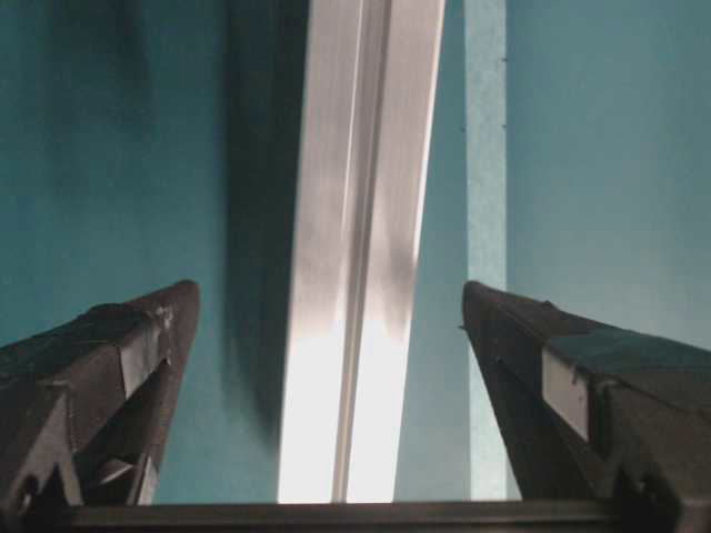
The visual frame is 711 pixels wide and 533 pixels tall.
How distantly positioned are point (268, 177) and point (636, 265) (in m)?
0.109

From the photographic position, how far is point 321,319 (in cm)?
16.5

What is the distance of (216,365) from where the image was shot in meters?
0.214

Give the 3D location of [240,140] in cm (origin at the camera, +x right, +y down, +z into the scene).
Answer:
(-2.9, -3.5, 20.1)

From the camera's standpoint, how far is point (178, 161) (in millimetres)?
203

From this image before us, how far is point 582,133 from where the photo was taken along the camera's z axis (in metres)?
0.197

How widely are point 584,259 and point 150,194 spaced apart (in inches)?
5.00

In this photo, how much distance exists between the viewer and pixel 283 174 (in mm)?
202

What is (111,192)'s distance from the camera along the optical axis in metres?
0.206

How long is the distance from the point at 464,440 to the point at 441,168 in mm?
83

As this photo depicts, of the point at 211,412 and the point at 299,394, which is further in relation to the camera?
the point at 211,412

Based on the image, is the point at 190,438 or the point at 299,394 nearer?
the point at 299,394

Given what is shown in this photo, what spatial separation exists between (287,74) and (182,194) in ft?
0.150

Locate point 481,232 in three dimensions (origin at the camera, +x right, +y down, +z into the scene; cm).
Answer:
(4.0, -0.8, 20.3)

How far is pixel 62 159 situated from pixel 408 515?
0.550 feet

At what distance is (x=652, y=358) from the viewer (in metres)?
0.095

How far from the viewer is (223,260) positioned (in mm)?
208

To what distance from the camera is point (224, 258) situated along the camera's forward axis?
8.17 inches

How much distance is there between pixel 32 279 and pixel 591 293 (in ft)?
0.544

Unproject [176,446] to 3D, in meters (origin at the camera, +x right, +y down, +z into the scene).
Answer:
(-0.052, 0.058, 0.221)

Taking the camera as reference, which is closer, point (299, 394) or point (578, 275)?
point (299, 394)
